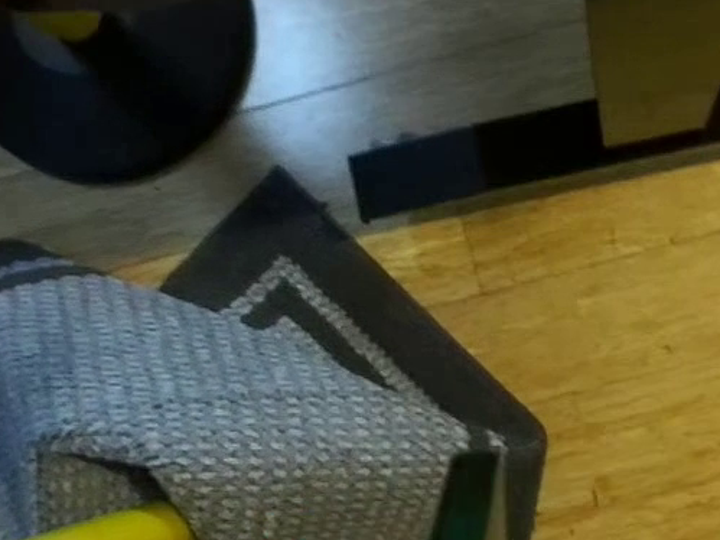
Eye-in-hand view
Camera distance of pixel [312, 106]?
1.298 m
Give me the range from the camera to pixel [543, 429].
1.201 m
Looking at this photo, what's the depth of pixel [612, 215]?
1.200 m
